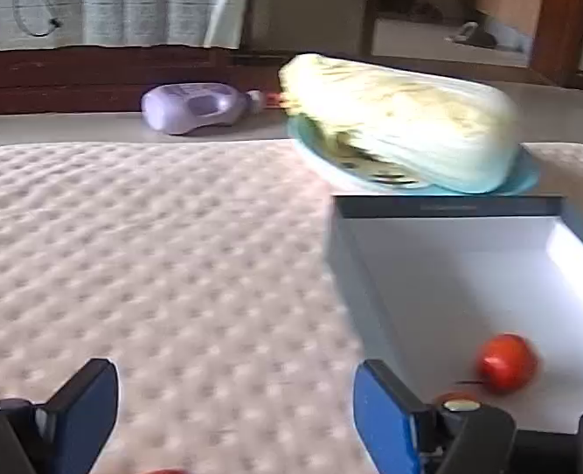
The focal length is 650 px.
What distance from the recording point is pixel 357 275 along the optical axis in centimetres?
33.5

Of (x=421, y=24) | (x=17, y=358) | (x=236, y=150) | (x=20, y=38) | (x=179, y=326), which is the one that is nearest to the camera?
(x=17, y=358)

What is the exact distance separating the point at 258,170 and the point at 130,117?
1339 mm

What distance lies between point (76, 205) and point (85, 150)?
92mm

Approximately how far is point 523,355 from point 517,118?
24.0cm

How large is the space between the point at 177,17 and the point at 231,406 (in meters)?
1.55

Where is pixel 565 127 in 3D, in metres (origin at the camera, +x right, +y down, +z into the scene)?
(1.017, -0.397, 2.246)

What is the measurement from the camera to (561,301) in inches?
15.64

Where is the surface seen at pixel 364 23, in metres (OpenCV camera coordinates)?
(0.269, -0.757, 2.234)

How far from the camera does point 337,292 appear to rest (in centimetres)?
38.7

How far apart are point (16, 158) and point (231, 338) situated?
266 mm

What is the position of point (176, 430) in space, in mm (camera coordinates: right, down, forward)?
(-51, 88, 283)

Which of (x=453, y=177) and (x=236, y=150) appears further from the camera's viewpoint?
(x=236, y=150)

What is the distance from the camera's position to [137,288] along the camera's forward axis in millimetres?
370

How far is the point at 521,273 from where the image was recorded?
0.42 m

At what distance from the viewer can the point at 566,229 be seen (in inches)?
16.81

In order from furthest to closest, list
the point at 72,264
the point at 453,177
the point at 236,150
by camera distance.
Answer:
the point at 236,150
the point at 453,177
the point at 72,264

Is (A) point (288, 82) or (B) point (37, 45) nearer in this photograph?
(A) point (288, 82)

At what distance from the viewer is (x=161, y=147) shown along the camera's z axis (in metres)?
0.53

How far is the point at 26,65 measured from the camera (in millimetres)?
1624

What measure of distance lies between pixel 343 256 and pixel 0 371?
0.20m

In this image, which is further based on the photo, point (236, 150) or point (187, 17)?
point (187, 17)

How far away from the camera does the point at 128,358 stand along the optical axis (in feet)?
1.05
